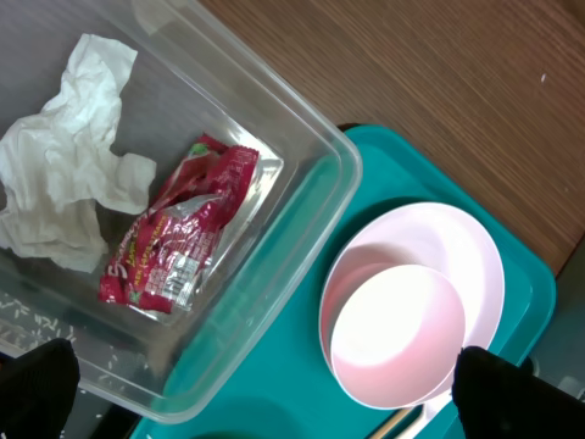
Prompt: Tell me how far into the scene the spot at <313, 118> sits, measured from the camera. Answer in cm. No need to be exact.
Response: 21 centimeters

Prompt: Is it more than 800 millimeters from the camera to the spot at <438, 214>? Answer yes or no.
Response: No

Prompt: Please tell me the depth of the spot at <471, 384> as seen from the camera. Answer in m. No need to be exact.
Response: 0.09 meters

